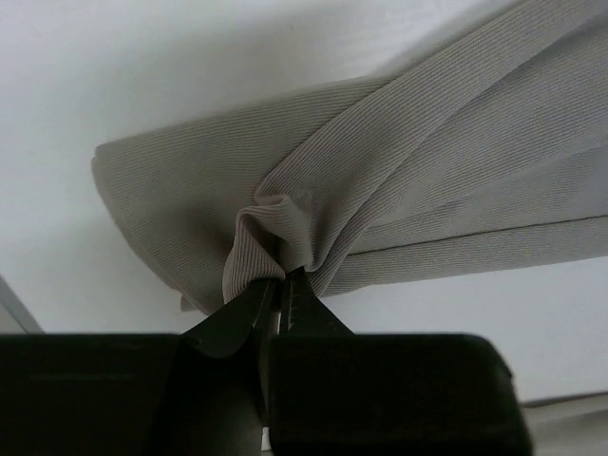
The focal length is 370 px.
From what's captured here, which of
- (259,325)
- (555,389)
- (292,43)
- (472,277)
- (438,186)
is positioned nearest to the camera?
(259,325)

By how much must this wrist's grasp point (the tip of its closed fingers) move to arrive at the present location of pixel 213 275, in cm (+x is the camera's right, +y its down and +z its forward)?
(-2.9, 0.2, 0.5)

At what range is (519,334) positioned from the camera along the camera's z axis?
0.18m

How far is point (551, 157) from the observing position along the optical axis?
0.13 meters

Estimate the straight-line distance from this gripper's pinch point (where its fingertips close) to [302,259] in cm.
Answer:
1.3

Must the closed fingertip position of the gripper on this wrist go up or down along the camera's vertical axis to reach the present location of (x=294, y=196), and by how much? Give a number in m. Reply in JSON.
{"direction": "up", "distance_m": 0.030}

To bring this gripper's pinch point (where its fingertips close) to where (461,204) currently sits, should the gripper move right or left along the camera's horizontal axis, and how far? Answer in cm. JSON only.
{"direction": "right", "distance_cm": 6.9}

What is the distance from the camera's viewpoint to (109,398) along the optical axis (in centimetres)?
3.1

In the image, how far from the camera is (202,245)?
15.2 cm

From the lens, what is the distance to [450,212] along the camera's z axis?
0.14 metres

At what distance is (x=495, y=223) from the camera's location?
0.489ft

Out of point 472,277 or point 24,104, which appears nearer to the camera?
point 24,104

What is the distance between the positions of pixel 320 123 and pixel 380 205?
0.121ft

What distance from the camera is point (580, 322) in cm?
17.9

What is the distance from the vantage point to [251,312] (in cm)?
9.5

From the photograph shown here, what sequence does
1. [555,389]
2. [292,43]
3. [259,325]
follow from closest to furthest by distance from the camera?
[259,325], [292,43], [555,389]

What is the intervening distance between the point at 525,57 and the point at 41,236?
0.634 ft

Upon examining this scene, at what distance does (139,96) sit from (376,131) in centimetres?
8.1

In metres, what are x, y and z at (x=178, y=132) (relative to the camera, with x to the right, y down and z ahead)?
(-0.042, -0.035, 0.132)

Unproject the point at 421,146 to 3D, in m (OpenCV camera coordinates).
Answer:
(0.043, -0.029, 0.128)

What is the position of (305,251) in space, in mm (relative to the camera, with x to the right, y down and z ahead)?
(3, 7, 140)

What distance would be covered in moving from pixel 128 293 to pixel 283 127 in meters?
0.11

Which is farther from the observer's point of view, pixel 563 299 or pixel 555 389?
pixel 555 389

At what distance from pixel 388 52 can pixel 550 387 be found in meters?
0.20

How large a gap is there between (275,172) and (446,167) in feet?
0.20

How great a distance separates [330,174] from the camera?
0.14 metres
